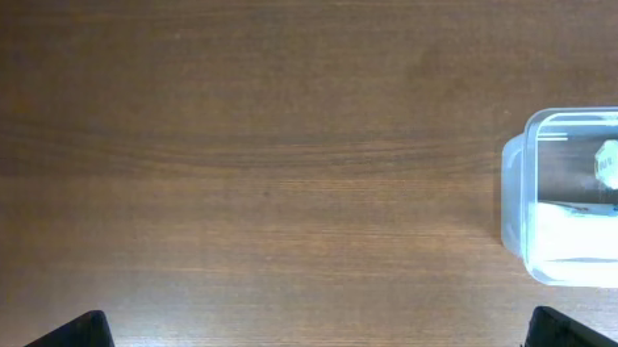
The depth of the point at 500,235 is 40.7 centimeters.
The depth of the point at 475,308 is 40.8 centimeters.
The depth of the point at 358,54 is 43.7 centimeters.
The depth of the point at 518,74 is 41.4 centimeters.
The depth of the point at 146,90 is 46.7 centimeters.
